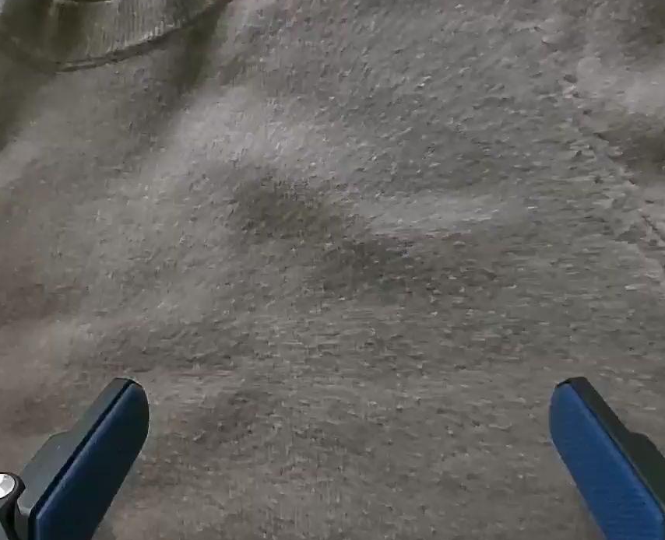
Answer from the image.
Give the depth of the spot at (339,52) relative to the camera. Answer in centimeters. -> 15.3 cm
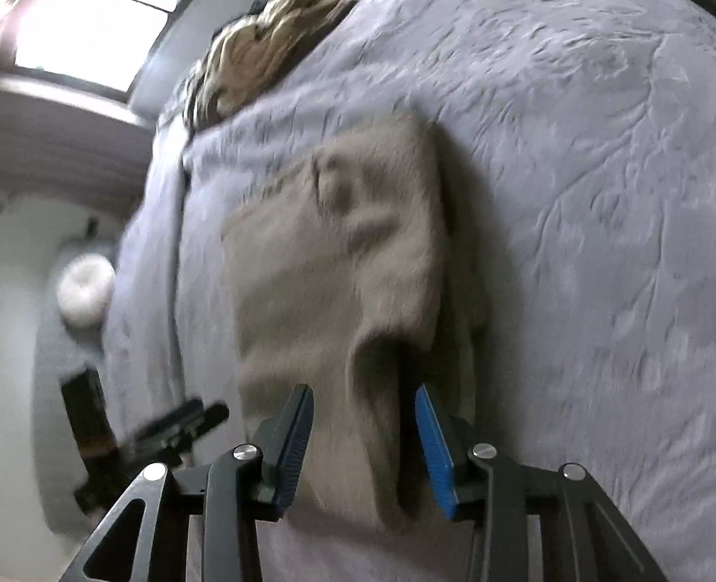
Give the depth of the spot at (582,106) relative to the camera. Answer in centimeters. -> 11.6 cm
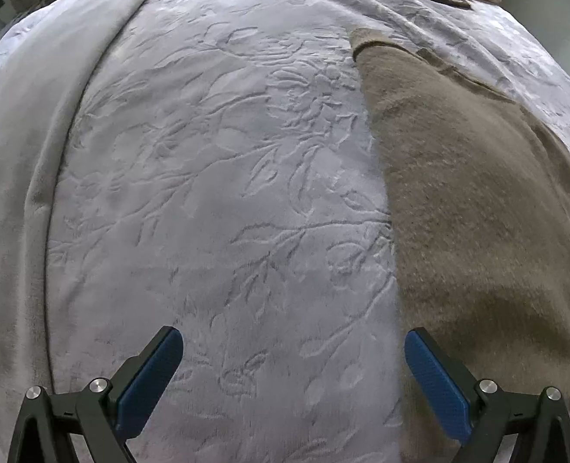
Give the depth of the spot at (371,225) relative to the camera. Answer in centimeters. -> 17.2 cm
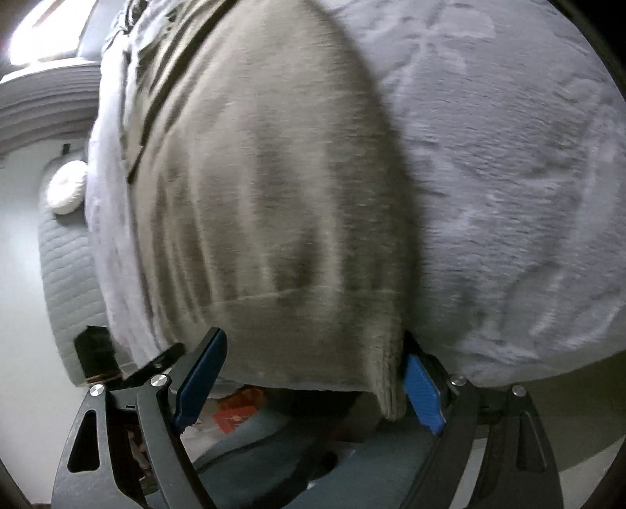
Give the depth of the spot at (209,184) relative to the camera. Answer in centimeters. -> 14.9 cm
